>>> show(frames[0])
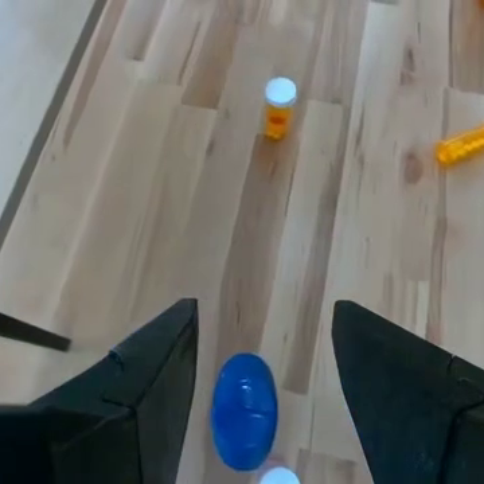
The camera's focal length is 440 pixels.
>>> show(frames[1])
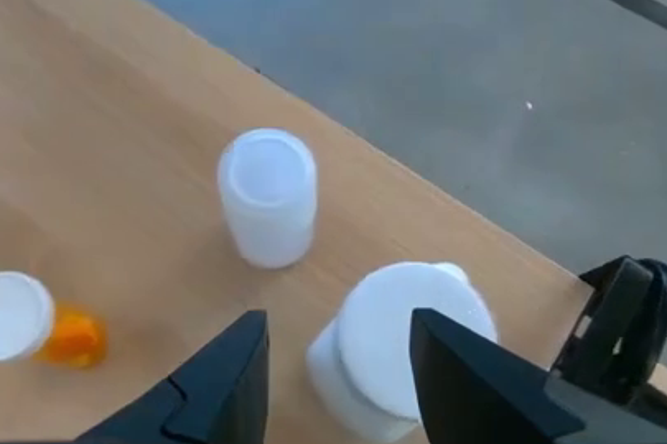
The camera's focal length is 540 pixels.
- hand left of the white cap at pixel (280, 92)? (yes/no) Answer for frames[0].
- yes
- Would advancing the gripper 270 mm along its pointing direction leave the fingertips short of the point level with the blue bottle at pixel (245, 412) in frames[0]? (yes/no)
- no
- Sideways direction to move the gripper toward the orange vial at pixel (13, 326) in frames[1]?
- left
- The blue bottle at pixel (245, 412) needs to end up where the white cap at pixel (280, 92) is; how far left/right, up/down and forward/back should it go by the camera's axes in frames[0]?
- right 33 mm, then up 231 mm, then forward 108 mm
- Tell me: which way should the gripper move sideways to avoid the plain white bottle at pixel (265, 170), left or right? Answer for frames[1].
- right
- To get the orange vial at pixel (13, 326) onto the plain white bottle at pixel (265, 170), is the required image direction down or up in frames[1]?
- up
